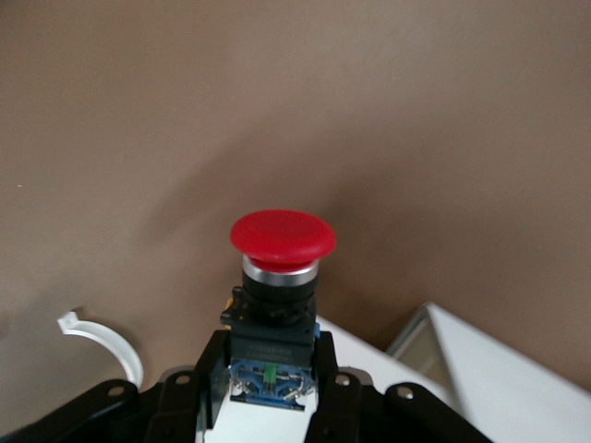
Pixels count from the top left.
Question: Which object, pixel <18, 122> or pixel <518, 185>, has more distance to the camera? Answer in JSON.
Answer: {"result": "pixel <18, 122>"}

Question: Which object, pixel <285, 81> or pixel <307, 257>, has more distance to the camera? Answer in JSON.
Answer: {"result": "pixel <285, 81>"}

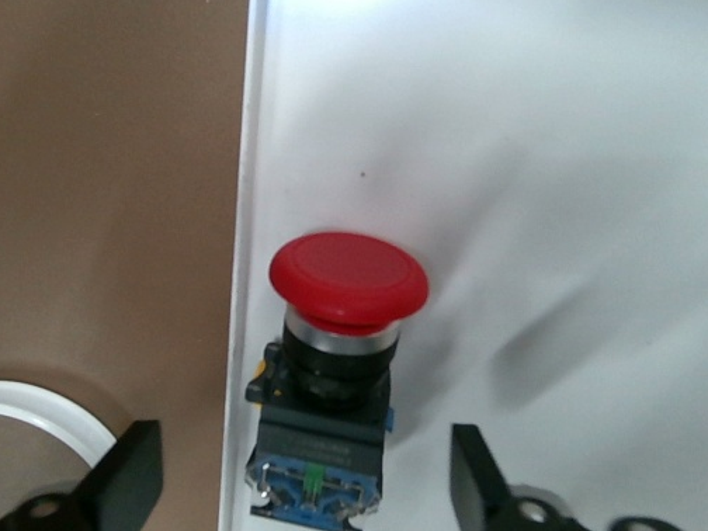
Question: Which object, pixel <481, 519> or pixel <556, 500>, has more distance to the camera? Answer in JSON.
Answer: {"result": "pixel <556, 500>"}

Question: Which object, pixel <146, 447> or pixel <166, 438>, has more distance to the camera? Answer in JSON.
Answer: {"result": "pixel <166, 438>"}

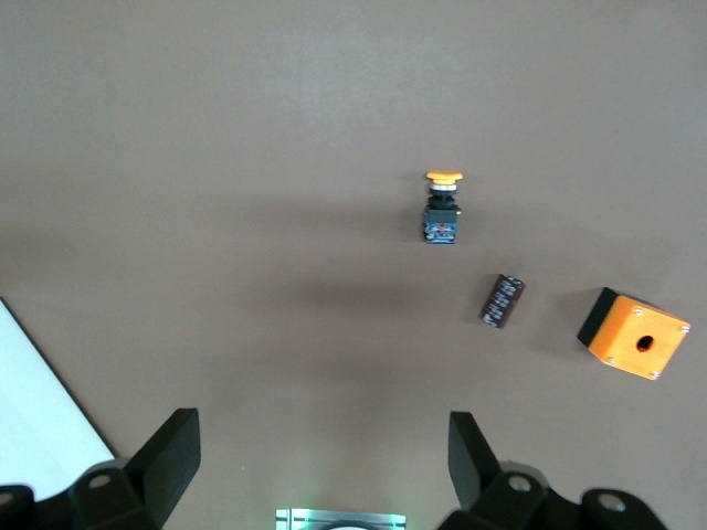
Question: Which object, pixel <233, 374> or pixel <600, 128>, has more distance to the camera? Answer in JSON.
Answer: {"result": "pixel <233, 374>"}

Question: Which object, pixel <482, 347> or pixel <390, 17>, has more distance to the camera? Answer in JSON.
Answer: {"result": "pixel <482, 347>"}

